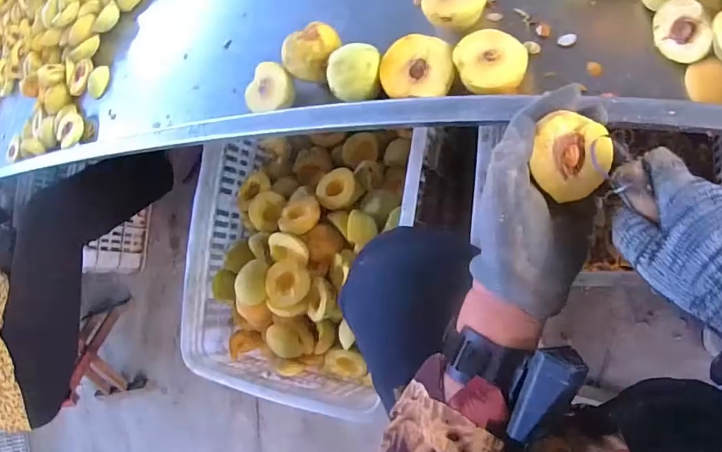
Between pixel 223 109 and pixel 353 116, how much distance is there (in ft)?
0.693

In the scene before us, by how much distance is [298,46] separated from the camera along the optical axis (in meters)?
0.448

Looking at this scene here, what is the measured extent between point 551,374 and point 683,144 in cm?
60.2

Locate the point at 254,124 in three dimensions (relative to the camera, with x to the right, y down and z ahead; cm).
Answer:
(-11.0, -10.0, 47.1)

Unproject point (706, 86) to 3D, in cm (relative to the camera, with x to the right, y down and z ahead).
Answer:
(29.0, -13.1, 32.6)

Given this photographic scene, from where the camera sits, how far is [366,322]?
401 millimetres

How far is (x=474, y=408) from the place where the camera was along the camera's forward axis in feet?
0.972

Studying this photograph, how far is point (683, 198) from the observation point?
0.229 metres

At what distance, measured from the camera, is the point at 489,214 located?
0.292 m

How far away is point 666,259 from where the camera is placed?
23.1 centimetres

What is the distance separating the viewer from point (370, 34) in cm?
49.0

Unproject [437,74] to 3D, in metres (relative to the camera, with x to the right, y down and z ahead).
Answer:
(0.062, -0.135, 0.408)

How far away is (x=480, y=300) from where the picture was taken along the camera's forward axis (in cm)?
30.6

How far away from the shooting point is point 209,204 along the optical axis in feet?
2.389

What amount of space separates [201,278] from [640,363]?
2.329 ft

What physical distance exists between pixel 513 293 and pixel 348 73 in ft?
0.832

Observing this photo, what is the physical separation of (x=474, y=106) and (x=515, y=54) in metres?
0.062
